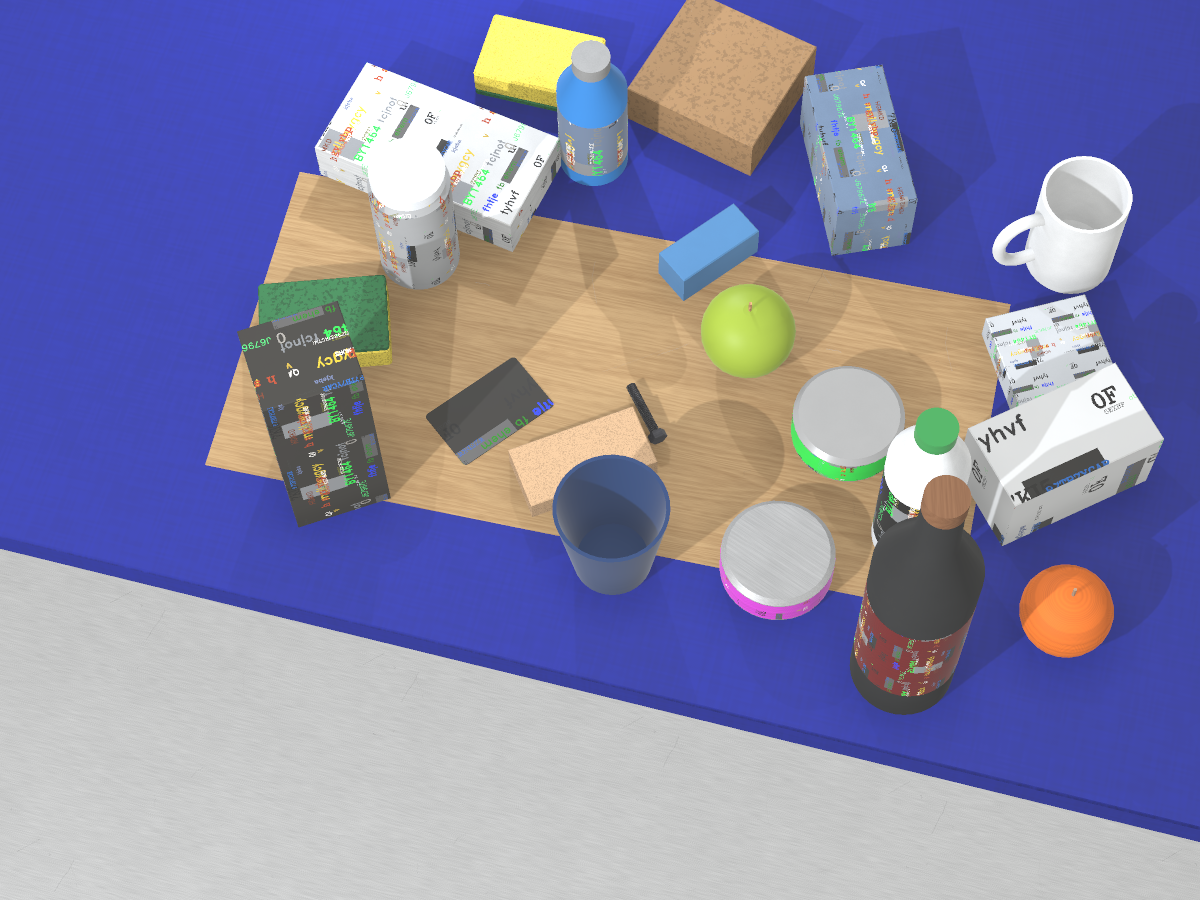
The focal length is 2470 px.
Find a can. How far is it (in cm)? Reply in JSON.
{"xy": [777, 560], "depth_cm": 181.3}
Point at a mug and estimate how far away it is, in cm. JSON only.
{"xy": [1065, 246], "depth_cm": 188.7}
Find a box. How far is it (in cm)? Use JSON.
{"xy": [316, 412], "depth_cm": 171.7}
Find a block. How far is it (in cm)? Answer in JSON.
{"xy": [708, 252], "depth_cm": 192.8}
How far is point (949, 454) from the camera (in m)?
1.709
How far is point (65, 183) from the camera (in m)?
2.004
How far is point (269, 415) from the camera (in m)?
1.698
